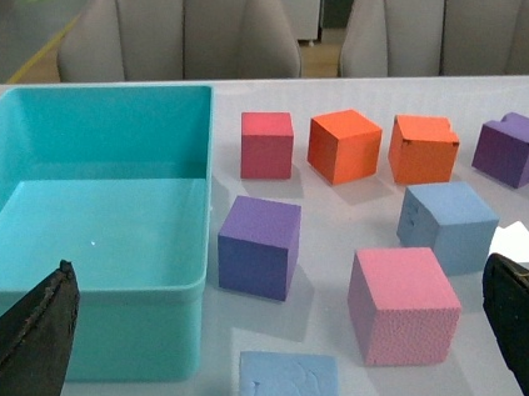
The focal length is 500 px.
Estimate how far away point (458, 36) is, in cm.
100.1
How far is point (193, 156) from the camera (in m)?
0.60
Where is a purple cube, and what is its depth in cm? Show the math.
Location: (259, 235)
Endpoints: (249, 293), (266, 200)
Apparent span = sqrt((266 - 249)**2 + (293 - 200)**2) = 95 px
True span ~ 8.1 cm
Distance = focal length * true span / apparent span = 500 * 8.1 / 95 = 42.6 cm
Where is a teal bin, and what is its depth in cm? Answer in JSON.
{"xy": [89, 178], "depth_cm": 58.8}
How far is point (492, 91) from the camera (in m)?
0.81
